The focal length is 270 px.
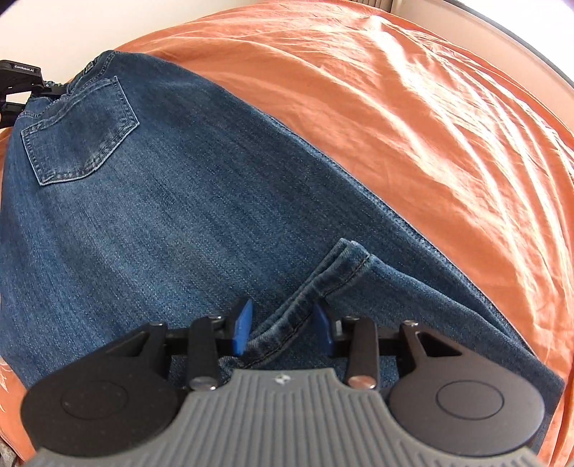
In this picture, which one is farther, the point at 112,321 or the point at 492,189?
the point at 492,189

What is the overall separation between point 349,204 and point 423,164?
0.111m

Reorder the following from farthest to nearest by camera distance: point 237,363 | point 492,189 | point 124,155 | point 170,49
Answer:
point 170,49, point 492,189, point 124,155, point 237,363

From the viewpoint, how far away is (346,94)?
0.817 ft

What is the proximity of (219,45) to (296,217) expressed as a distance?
0.276 metres

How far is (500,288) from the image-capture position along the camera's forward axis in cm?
16.8

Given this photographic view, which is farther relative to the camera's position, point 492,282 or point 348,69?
point 348,69

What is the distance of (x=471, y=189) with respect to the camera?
0.688 ft

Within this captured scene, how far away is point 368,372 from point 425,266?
10.7 cm

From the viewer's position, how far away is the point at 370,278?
13.9 centimetres

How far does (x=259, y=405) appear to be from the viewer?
0.048 meters

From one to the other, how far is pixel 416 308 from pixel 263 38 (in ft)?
1.283

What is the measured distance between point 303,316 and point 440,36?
0.837 meters

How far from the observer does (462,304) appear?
0.137 metres

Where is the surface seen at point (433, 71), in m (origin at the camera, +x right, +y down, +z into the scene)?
(0.258, -0.297, 0.343)

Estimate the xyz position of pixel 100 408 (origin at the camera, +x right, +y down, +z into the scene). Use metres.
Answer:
(-0.041, 0.037, 0.039)

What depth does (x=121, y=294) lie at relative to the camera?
0.453 ft

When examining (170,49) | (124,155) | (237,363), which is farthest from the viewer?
(170,49)

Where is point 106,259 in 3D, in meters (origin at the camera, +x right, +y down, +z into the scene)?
(-0.119, 0.012, 0.146)

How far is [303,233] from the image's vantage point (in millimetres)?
171

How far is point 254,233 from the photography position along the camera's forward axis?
169 millimetres

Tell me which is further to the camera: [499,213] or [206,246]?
[499,213]

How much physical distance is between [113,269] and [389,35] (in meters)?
0.624
